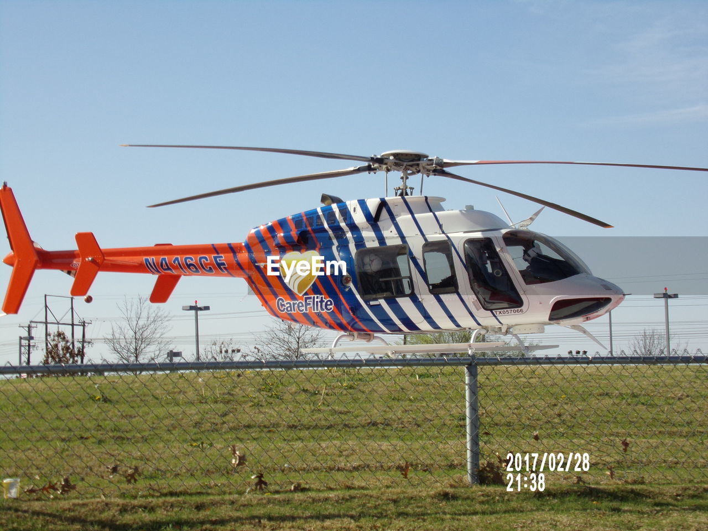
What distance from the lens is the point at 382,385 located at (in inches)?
476

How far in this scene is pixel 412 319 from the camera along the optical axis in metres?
12.6

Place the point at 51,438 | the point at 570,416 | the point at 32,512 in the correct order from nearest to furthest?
the point at 32,512, the point at 51,438, the point at 570,416

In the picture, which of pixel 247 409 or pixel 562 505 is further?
pixel 247 409

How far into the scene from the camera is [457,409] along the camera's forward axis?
10.5m

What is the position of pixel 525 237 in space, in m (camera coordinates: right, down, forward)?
(3.02, -0.50, 12.06)

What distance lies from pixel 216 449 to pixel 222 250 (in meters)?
6.96

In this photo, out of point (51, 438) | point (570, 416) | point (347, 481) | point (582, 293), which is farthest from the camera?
point (582, 293)

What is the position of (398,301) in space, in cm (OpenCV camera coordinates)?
(82, 66, 1259)

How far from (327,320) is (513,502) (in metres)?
8.27

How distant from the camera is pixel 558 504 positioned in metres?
5.57

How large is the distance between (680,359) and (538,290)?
20.6 feet

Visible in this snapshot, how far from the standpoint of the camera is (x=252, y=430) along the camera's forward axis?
30.8 feet

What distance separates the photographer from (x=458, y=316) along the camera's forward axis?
12266 millimetres

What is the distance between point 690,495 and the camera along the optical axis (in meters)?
5.81

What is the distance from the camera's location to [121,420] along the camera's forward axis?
9.53 metres

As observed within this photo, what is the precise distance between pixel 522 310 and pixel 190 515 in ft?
26.2

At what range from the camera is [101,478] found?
22.9 ft

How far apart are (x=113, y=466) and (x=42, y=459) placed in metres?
1.07

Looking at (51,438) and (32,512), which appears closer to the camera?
(32,512)

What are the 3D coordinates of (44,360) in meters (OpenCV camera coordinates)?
(-11.55, 3.54, 25.48)

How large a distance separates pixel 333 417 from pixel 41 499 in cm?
500

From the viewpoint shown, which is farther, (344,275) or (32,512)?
(344,275)
